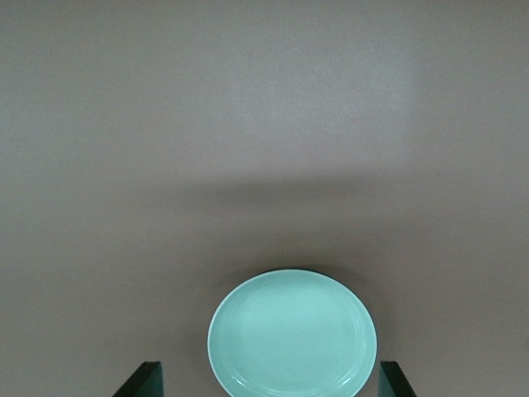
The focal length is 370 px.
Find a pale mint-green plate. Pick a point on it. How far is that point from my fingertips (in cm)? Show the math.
Where the fingertips would meet: at (271, 369), depth ≈ 16.4 cm
Pale mint-green plate: at (293, 335), depth ≈ 44.6 cm
Ahead = object depth - fingertip depth = 44.6 - 16.4 = 28.2 cm
Right of the fingertips ≈ 0.9 cm
Down from the fingertips ≈ 6.5 cm
Distance = sqrt(ahead^2 + right^2 + down^2) = sqrt(28.2^2 + 0.9^2 + 6.5^2) = 29.0 cm
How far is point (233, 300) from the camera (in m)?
0.423
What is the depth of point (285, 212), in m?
0.414
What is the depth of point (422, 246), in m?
0.422
